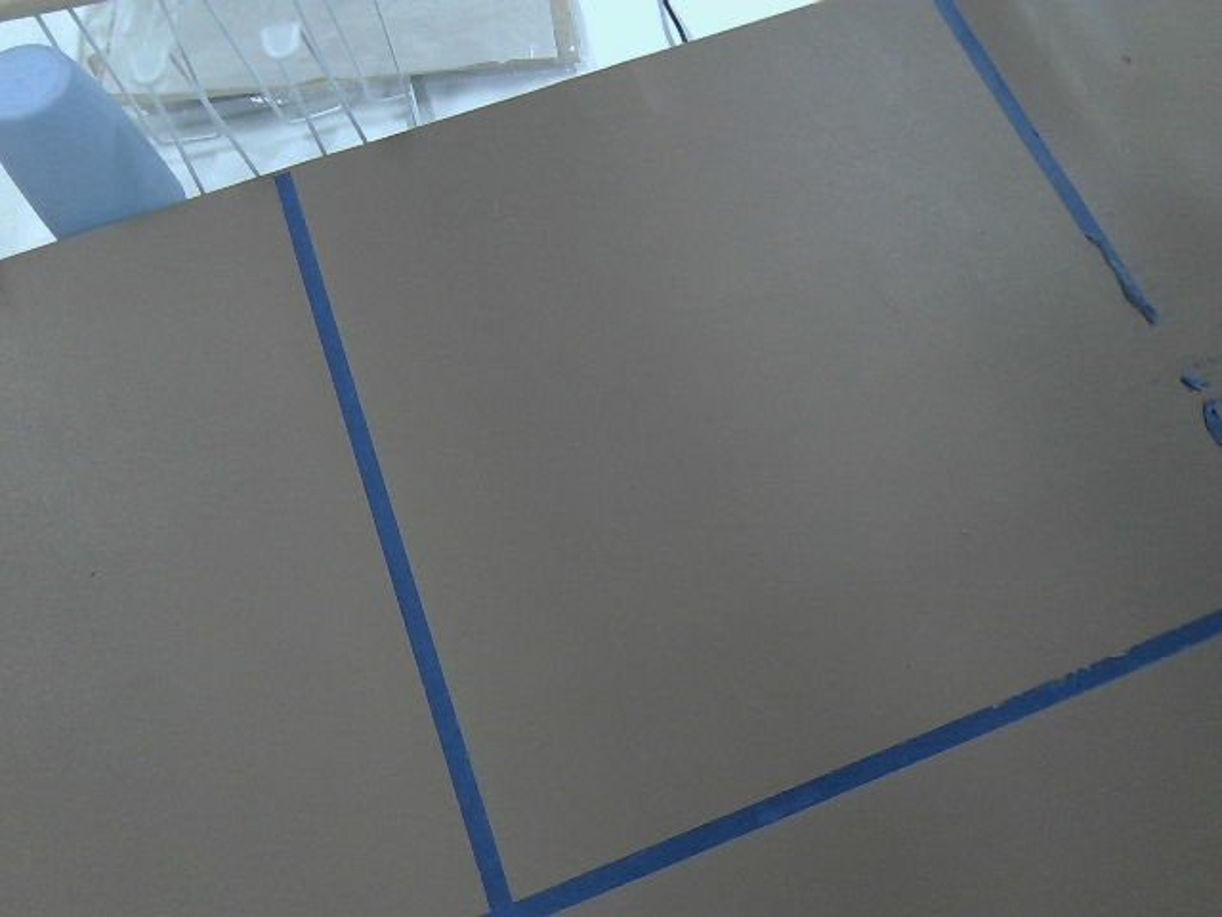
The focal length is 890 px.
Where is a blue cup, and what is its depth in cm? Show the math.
Pixel: (79, 153)
Endpoints: (13, 183), (120, 105)
Apparent span = √((120 - 13)² + (183 - 105)²) = 132 px
Real span ≈ 7.0 cm
Distance = focal length × real span / apparent span = 890 × 7.0 / 132 = 47.2 cm
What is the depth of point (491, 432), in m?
0.45
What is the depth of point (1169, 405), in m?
0.45
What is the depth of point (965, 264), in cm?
47.4
